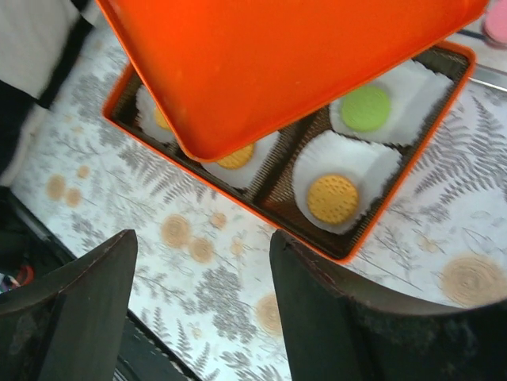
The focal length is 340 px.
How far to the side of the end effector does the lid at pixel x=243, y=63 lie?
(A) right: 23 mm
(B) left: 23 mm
A

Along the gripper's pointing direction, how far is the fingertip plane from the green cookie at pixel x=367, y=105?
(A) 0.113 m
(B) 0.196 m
B

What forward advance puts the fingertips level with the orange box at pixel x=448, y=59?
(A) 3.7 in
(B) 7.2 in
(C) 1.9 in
B

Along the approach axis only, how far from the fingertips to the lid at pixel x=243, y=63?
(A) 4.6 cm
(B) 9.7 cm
B

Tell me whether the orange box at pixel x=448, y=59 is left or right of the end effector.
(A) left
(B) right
B

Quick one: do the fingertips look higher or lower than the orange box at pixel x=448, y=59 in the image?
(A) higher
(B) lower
B

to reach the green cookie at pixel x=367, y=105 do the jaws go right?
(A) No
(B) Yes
B

